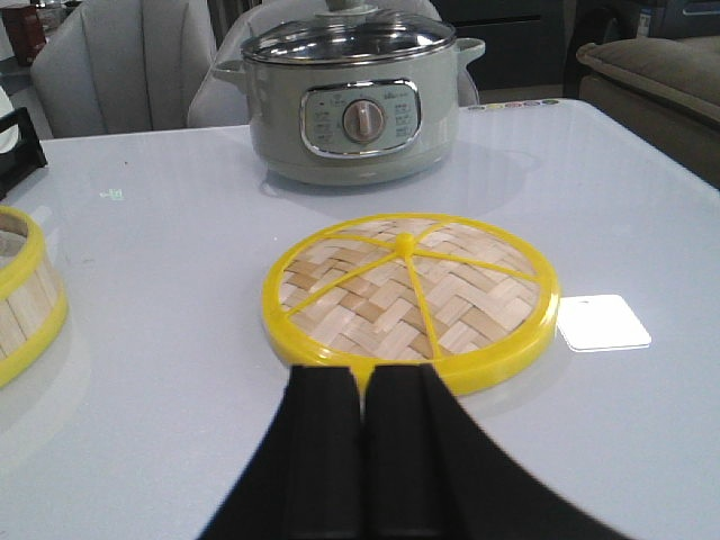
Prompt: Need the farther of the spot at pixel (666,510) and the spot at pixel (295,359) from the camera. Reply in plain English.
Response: Seen from the camera, of the spot at pixel (666,510) and the spot at pixel (295,359) the further one is the spot at pixel (295,359).

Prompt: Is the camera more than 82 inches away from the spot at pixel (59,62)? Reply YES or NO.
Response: NO

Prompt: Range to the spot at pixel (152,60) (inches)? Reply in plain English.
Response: From the viewpoint of this photo, the spot at pixel (152,60) is 56.2 inches away.

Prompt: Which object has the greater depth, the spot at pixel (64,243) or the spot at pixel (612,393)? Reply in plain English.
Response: When the spot at pixel (64,243) and the spot at pixel (612,393) are compared by camera distance, the farther is the spot at pixel (64,243).

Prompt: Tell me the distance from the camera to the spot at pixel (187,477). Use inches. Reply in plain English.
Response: Seen from the camera, the spot at pixel (187,477) lies at a depth of 11.9 inches.

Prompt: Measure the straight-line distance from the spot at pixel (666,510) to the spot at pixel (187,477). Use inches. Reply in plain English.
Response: The distance of the spot at pixel (666,510) from the spot at pixel (187,477) is about 9.6 inches.

